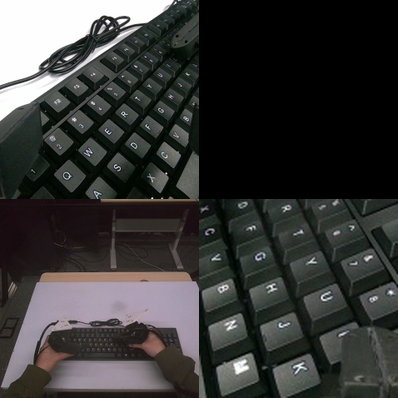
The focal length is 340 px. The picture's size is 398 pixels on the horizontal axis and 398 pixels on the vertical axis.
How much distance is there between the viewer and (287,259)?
148 millimetres

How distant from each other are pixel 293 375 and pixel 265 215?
8.8 centimetres

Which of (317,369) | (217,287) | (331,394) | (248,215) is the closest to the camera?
(331,394)

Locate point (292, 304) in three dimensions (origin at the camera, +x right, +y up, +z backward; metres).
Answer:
(-0.002, -0.003, -0.132)

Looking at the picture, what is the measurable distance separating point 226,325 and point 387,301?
62 millimetres

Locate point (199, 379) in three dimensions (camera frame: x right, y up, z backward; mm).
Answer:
(-35, -29, -124)

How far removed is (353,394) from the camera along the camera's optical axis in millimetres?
70

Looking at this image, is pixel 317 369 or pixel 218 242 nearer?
pixel 317 369

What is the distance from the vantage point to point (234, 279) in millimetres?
149

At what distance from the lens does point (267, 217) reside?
168 millimetres

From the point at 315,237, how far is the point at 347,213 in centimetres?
1.7

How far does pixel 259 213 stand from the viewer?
0.569ft

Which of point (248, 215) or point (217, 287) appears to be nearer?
point (217, 287)

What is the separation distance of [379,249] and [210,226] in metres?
0.08

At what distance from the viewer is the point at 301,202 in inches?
6.75

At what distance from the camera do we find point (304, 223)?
0.16m

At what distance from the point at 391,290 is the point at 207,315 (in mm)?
73

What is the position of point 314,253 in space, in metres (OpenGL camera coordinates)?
(0.007, 0.019, -0.143)

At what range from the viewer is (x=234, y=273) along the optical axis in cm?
15.2

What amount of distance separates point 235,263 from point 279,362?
60 millimetres

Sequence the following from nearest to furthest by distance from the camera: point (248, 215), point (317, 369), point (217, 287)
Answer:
point (317, 369), point (217, 287), point (248, 215)

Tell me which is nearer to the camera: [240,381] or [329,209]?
[240,381]

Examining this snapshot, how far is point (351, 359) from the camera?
79 millimetres
